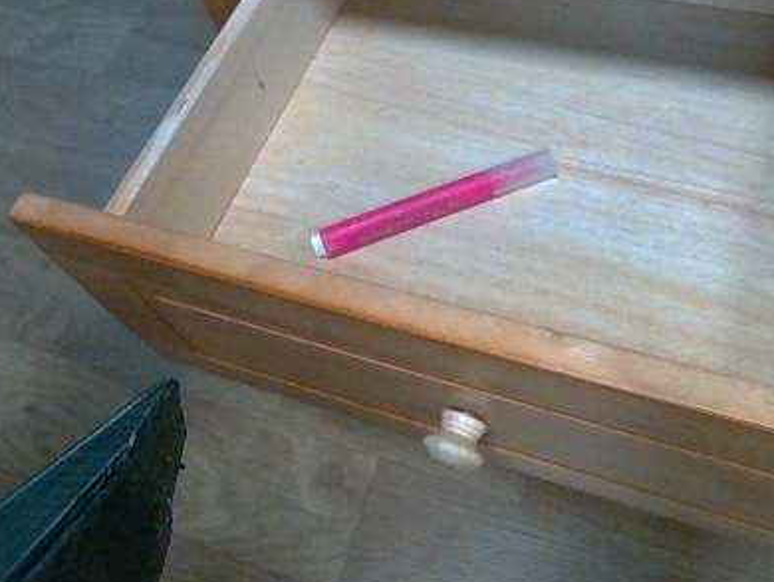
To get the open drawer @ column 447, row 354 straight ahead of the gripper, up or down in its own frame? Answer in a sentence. It's down.
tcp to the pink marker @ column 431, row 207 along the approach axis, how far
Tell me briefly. 0.274 meters more.
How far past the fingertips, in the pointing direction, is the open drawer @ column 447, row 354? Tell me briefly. Still 0.133 meters.
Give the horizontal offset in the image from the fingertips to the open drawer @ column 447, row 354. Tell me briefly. 0.002 meters left, more or less.
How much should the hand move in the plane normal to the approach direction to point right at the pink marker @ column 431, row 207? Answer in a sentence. Shift 0.007 meters left and 0.124 meters down.
